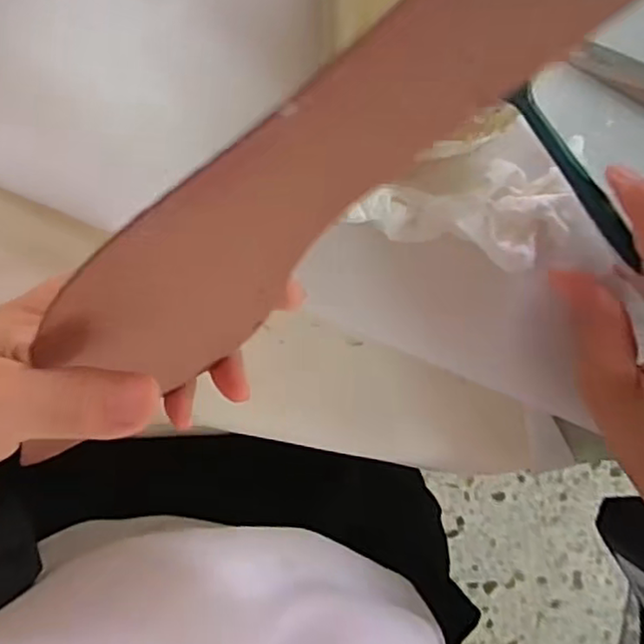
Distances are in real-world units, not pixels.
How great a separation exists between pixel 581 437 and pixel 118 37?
276 mm

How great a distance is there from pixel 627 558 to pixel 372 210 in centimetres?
20.5

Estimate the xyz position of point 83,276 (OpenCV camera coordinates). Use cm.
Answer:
(-6.7, -1.3, 16.2)

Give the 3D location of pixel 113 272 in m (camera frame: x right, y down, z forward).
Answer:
(-0.060, -0.014, 0.166)

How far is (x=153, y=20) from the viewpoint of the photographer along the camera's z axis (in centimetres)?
24.3

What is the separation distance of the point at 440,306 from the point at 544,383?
0.054 m

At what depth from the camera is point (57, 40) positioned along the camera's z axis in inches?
9.13

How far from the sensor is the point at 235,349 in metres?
0.235

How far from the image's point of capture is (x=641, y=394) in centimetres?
26.6

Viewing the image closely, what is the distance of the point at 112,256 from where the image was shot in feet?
0.525

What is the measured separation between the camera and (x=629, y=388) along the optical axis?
27.2cm

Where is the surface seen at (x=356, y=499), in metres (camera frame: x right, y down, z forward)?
(0.014, 0.103, 0.420)

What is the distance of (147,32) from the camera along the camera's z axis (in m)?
0.243

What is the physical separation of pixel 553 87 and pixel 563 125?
0.060ft

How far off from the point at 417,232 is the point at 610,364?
0.286ft

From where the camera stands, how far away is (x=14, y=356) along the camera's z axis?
177mm

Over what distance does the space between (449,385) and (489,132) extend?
0.120 m

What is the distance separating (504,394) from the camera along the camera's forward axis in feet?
1.026
